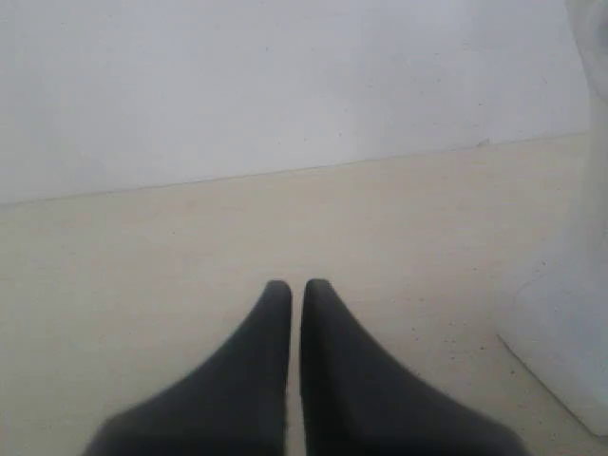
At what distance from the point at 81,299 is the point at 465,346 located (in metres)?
0.342

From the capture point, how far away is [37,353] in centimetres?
38.7

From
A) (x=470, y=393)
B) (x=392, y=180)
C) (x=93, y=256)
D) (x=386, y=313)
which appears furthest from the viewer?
(x=392, y=180)

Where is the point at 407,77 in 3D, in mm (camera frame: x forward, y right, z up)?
(610, 137, 168)

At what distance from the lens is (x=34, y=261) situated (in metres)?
0.510

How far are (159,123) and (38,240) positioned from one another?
199 mm

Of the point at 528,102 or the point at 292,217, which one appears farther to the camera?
the point at 528,102

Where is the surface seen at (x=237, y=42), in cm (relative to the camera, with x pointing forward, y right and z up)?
(56.4, -7.6, 19.7)

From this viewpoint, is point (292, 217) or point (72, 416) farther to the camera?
point (292, 217)

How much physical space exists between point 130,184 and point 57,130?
11.0cm

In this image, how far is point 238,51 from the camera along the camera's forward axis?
57.0 cm

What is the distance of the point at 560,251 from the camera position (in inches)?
12.01

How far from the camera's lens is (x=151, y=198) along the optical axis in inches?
24.43

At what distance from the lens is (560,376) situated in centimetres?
30.8

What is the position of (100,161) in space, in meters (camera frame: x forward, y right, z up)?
(0.624, -0.267, 0.060)

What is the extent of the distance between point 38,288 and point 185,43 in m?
0.314

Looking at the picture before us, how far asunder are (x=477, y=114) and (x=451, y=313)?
36.5 centimetres

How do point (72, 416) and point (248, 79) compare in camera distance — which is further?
point (248, 79)

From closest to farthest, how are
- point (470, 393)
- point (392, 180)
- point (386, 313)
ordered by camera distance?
point (470, 393), point (386, 313), point (392, 180)

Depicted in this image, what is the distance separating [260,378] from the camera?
0.229 ft

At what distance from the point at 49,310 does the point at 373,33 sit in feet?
1.527

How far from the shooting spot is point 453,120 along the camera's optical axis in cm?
65.1

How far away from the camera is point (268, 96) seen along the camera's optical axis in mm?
602
